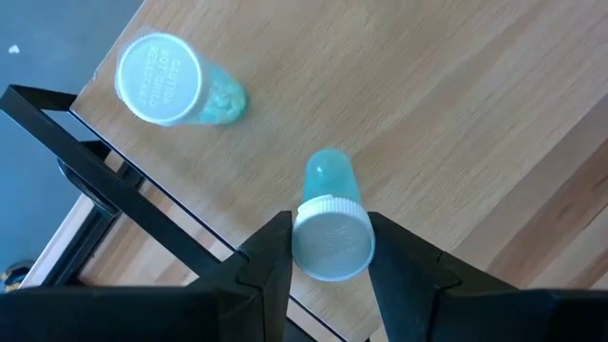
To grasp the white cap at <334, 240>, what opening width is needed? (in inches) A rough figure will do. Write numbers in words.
one inch
